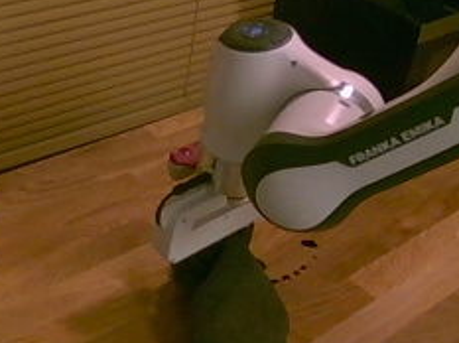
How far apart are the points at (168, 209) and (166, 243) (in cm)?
4.3
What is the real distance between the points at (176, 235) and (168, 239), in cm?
1.2
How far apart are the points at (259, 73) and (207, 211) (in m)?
0.176
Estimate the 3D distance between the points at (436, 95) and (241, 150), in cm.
23.4
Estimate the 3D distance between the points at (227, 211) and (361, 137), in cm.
25.9
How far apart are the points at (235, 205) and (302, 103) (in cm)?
18.0
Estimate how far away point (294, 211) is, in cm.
67.0
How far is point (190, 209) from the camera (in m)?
0.808
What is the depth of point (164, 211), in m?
0.808
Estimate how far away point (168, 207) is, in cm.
80.7
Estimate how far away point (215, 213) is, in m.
0.844
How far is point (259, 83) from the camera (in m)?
0.726
